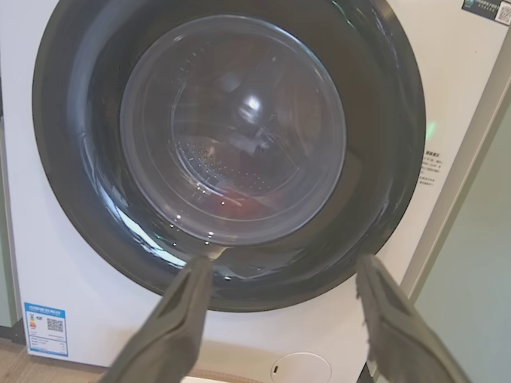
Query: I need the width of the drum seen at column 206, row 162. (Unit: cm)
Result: I'd say 30.8 centimeters.
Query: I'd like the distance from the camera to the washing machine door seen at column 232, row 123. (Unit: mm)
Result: The camera is 517 millimeters from the washing machine door seen at column 232, row 123.
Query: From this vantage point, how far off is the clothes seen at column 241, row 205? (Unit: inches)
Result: Roughly 22.1 inches.
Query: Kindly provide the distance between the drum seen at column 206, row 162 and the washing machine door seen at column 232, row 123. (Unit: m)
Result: Roughly 0.070 meters.
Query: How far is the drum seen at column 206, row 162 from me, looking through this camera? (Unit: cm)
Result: Around 54.3 centimeters.
